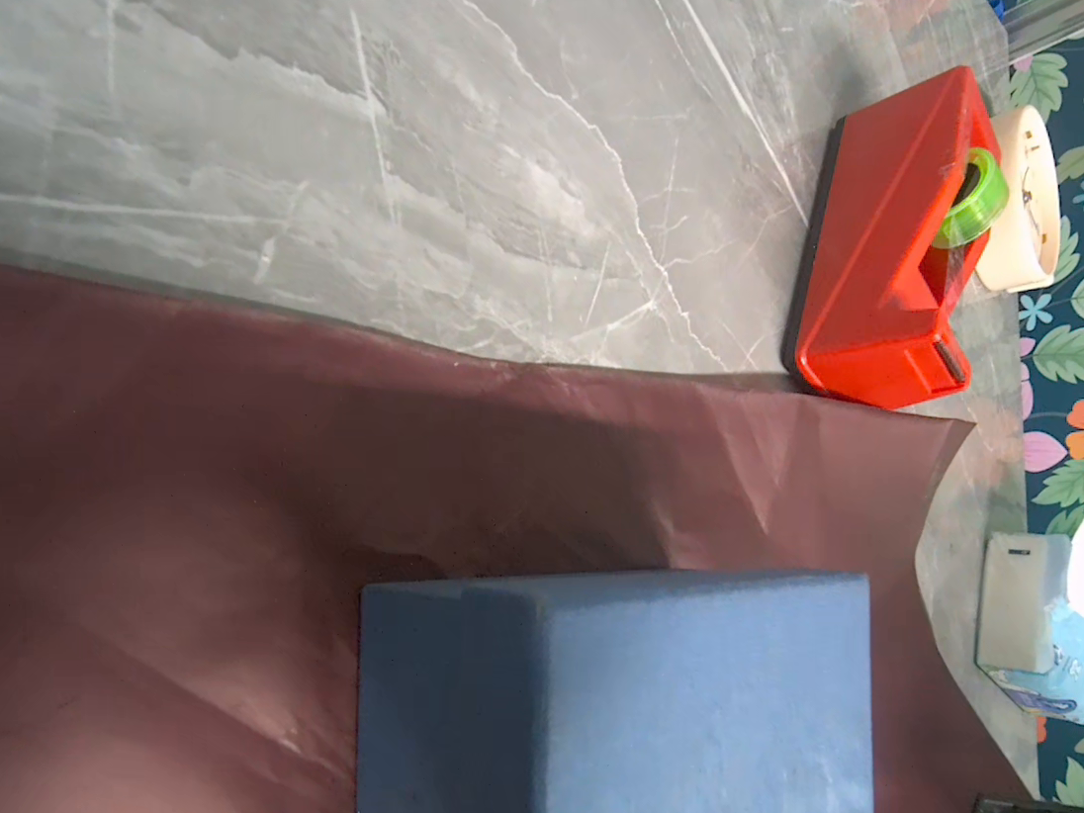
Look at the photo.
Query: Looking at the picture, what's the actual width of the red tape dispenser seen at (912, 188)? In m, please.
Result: The width across the red tape dispenser seen at (912, 188) works out to 0.084 m.
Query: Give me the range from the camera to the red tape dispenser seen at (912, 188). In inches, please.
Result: The estimated depth of the red tape dispenser seen at (912, 188) from the camera is 12.3 in.
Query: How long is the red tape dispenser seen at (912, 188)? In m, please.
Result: The estimate for the length of the red tape dispenser seen at (912, 188) is 0.159 m.
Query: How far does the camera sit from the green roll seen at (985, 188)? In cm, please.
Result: From where the picture was taken, the green roll seen at (985, 188) is about 30.9 cm away.
